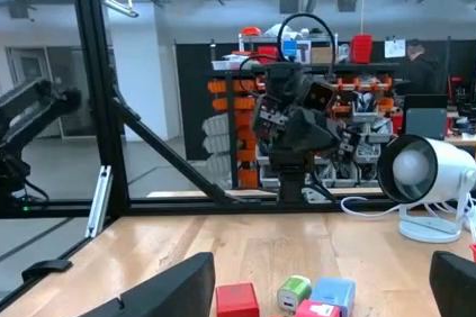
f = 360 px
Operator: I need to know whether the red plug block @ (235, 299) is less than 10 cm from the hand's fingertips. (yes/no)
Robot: no
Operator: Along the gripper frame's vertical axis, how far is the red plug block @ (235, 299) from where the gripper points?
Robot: 0.183 m down
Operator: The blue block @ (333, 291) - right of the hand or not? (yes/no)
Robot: yes
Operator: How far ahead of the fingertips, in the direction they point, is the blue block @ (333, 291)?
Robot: 0.250 m
